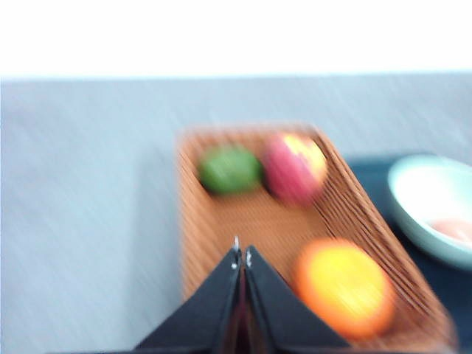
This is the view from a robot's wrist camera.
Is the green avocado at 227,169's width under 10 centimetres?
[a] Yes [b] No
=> [a]
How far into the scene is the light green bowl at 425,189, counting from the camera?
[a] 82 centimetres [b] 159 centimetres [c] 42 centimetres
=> [c]
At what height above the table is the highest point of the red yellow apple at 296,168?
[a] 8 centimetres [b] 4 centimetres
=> [a]
